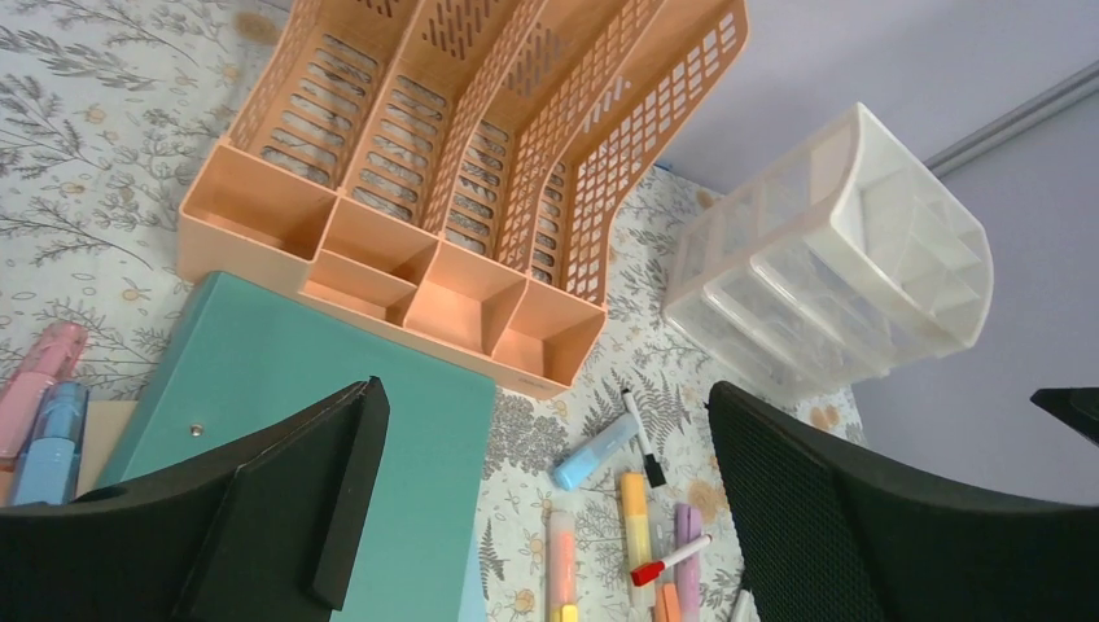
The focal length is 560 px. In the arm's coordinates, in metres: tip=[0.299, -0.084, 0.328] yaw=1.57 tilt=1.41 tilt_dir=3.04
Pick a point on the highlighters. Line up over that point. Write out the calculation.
Highlighters: at (634, 506)
Spot straight below the gripper: (302, 532)
Error right in the image ≈ 0.285 m
Error up in the image ≈ 0.044 m
Image right, in the arm's axes = (cos(yaw), sin(yaw)) = (cos(1.57), sin(1.57)) = (0.001, 1.000)
Image up, in the arm's axes = (-sin(yaw), cos(yaw)) = (-1.000, 0.001)
Move = error right × image right + error up × image up = 0.285 × (0.001, 1.000) + 0.044 × (-1.000, 0.001) = (-0.044, 0.285) m
Goal = tip + move = (0.299, -0.084) + (-0.044, 0.285) = (0.255, 0.201) m
Distance to move = √((-0.044)² + 0.285²) = 0.288 m
Lined up before moving (within 0.02 m)? 0.288 ≥ 0.02, so no
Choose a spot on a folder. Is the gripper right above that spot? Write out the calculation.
Folder: at (298, 389)
Spot straight below the gripper: (302, 532)
Error right in the image ≈ -0.026 m
Error up in the image ≈ 0.094 m
Image right, in the arm's axes = (cos(yaw), sin(yaw)) = (cos(1.57), sin(1.57)) = (0.001, 1.000)
Image up, in the arm's axes = (-sin(yaw), cos(yaw)) = (-1.000, 0.001)
Move = error right × image right + error up × image up = -0.026 × (0.001, 1.000) + 0.094 × (-1.000, 0.001) = (-0.094, -0.026) m
Goal = tip + move = (0.299, -0.084) + (-0.094, -0.026) = (0.205, -0.110) m
Distance to move = √((-0.094)² + (-0.026)²) = 0.098 m
Lined up (within 0.02 m)? 0.098 ≥ 0.02, so no
